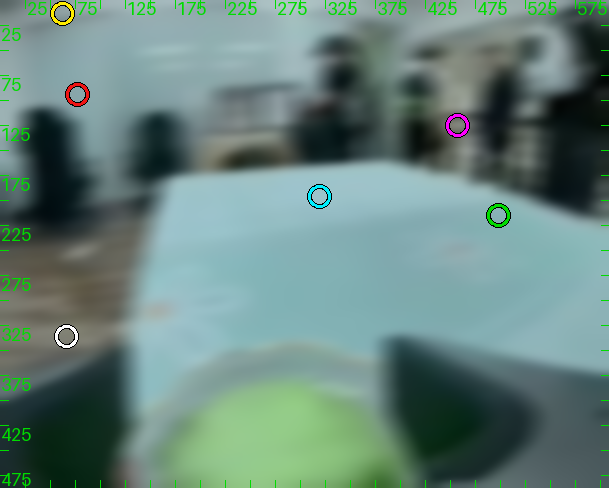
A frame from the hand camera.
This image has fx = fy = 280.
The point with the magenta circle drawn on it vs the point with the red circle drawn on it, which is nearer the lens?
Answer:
The point with the red circle drawn on it
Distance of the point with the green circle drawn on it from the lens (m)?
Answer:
0.49 m
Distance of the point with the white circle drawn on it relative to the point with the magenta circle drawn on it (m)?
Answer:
4.69 m
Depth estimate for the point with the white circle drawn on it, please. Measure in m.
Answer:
1.02 m
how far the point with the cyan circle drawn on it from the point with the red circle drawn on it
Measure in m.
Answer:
3.60 m
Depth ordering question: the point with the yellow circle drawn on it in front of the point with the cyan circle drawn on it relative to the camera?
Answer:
No
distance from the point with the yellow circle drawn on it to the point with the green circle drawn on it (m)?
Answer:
4.28 m
